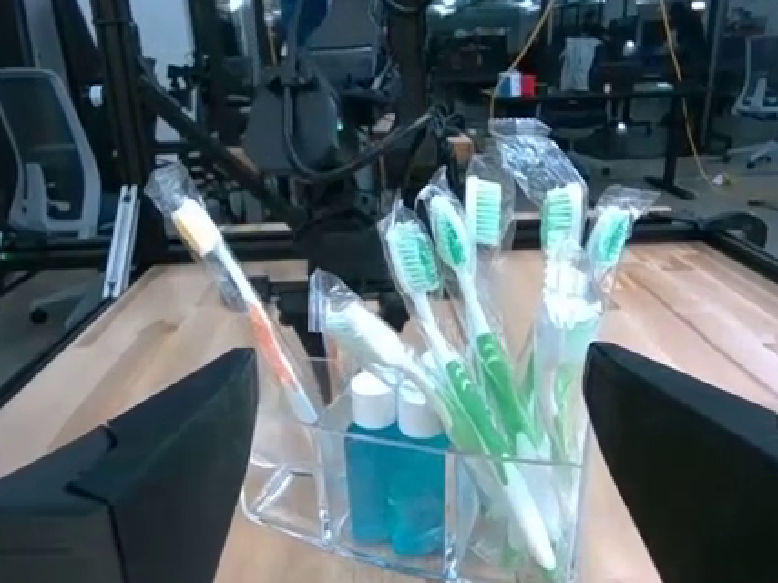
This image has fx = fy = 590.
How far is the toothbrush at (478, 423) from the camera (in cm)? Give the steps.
Real size: about 16.3 cm
Edges: (397, 225), (534, 559)
Size in pixels = sqrt((534 - 397)^2 + (559 - 225)^2) = 361 px
Depth = focal length * real size / size in pixels = 590 * 16.3 / 361 = 26.6 cm
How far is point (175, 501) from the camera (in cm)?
7.1
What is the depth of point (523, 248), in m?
0.77
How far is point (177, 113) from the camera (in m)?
0.72
